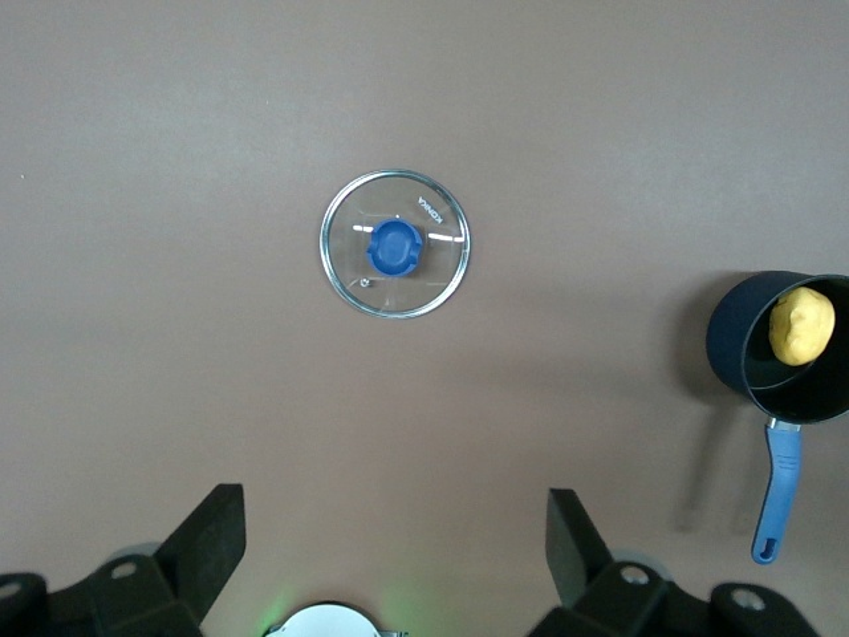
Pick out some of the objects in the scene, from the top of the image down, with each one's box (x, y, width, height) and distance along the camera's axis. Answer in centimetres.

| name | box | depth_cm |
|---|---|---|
| glass pot lid | [320, 170, 151, 148] | 54.0 |
| blue saucepan | [706, 271, 143, 293] | 55.5 |
| yellow potato | [769, 287, 67, 79] | 56.7 |

